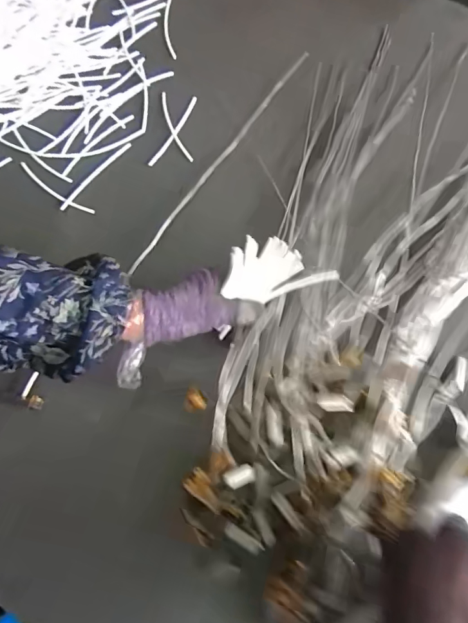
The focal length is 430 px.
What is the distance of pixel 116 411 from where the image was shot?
510 millimetres

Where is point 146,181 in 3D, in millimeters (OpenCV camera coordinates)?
(-116, -175, 575)

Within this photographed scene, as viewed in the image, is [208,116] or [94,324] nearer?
[94,324]

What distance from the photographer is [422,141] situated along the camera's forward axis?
22.27 inches

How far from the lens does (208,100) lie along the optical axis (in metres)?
0.609

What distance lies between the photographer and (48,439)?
500 millimetres

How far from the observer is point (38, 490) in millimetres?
480

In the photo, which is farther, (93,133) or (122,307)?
(93,133)

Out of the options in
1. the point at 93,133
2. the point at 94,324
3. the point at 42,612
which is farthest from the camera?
the point at 93,133

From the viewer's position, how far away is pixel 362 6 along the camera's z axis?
708 millimetres

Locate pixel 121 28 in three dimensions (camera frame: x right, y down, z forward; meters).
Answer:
(-0.175, -0.444, 0.659)

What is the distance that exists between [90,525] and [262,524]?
18.2 centimetres

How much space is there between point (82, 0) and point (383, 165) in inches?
21.85

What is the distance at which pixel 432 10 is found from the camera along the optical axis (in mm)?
676

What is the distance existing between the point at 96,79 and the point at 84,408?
46.5cm

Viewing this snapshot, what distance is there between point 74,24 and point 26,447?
0.613 m

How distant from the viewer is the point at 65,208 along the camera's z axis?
0.561 meters

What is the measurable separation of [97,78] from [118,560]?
0.618m

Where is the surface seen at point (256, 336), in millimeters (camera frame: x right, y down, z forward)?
(24, 24, 446)

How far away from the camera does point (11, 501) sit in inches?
18.54

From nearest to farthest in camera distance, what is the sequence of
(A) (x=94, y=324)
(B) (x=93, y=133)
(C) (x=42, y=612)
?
(A) (x=94, y=324) < (C) (x=42, y=612) < (B) (x=93, y=133)

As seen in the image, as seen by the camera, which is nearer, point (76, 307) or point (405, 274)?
point (76, 307)
